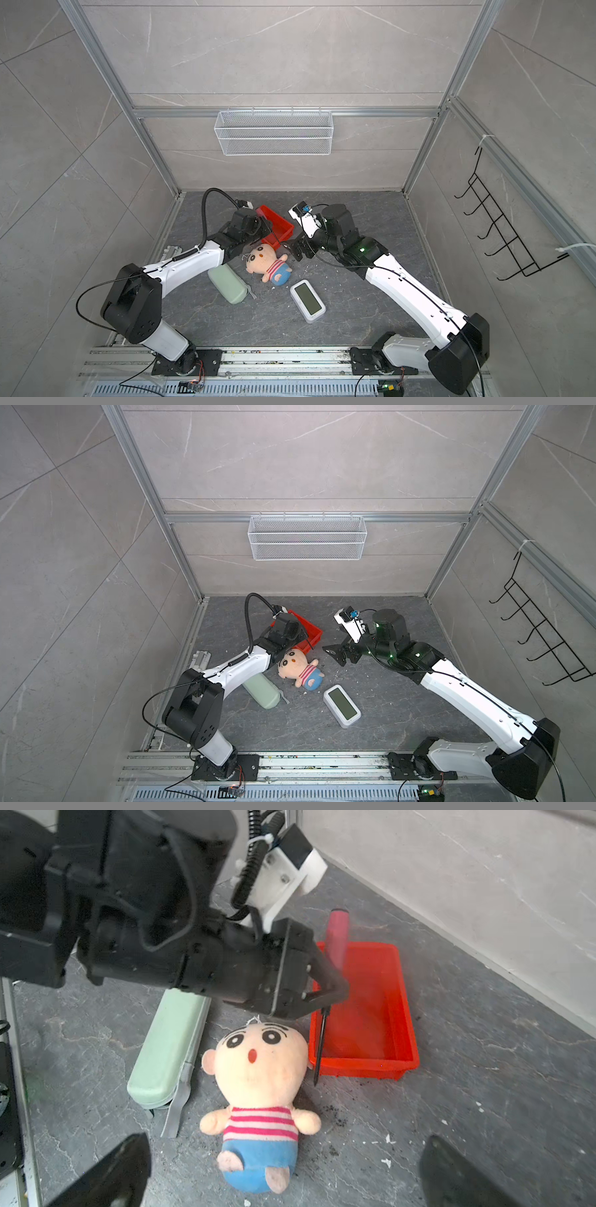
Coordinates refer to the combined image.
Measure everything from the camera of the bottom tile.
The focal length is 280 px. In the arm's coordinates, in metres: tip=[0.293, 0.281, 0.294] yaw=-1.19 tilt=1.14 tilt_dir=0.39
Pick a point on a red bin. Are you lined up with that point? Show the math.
Red bin: pixel (405, 1014)
Spot straight below the gripper: (290, 1199)
Gap right in the image ~ 0.159 m
Gap up in the image ~ 0.186 m
Image right, in the arm's axes = (cos(yaw), sin(yaw)) = (cos(-1.19), sin(-1.19)) = (0.372, -0.928)
Image up, in the arm's axes = (-sin(yaw), cos(yaw)) = (0.928, 0.372)
Move = gap right * image right + gap up * image up = 0.159 * (0.372, -0.928) + 0.186 * (0.928, 0.372) = (0.232, -0.078) m
Target = tip + move = (0.293, 0.281) + (0.232, -0.078) = (0.525, 0.203) m
Distance to move = sqrt(0.232**2 + (-0.078)**2) = 0.245 m
Lined up (within 0.02 m)? 0.245 >= 0.02, so no
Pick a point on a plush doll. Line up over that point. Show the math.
Plush doll: pixel (258, 1074)
Spot straight below the gripper: (290, 1199)
Gap right in the image ~ -0.034 m
Gap up in the image ~ 0.103 m
Image right, in the arm's axes = (cos(yaw), sin(yaw)) = (cos(-1.19), sin(-1.19)) = (0.372, -0.928)
Image up, in the arm's axes = (-sin(yaw), cos(yaw)) = (0.928, 0.372)
Move = gap right * image right + gap up * image up = -0.034 * (0.372, -0.928) + 0.103 * (0.928, 0.372) = (0.083, 0.070) m
Target = tip + move = (0.293, 0.281) + (0.083, 0.070) = (0.376, 0.351) m
Distance to move = sqrt(0.083**2 + 0.070**2) = 0.109 m
Lined up before moving (within 0.02 m)? 0.109 >= 0.02, so no
